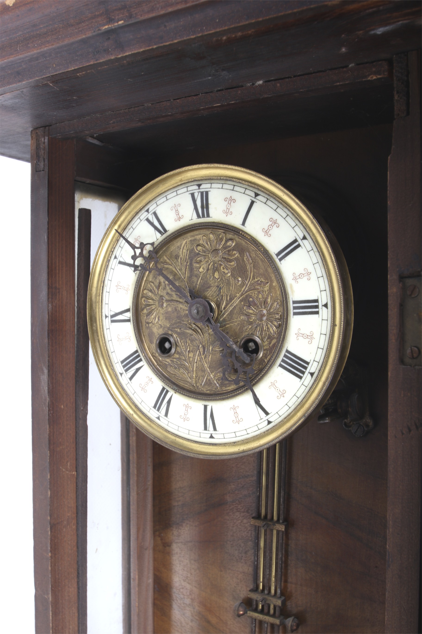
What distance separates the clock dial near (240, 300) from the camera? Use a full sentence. In camera coordinates, the clock dial near (240, 300) has a depth of 512 mm.
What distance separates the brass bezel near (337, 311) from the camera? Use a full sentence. In camera coordinates, the brass bezel near (337, 311) has a depth of 475 mm.
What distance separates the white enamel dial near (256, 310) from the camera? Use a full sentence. In camera coordinates, the white enamel dial near (256, 310) has a depth of 507 mm.
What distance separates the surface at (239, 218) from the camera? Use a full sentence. In camera coordinates, the surface at (239, 218) has a depth of 506 mm.
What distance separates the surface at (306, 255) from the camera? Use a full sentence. In camera coordinates, the surface at (306, 255) has a depth of 486 mm.
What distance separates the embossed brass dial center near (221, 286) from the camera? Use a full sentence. In camera coordinates, the embossed brass dial center near (221, 286) has a depth of 518 mm.
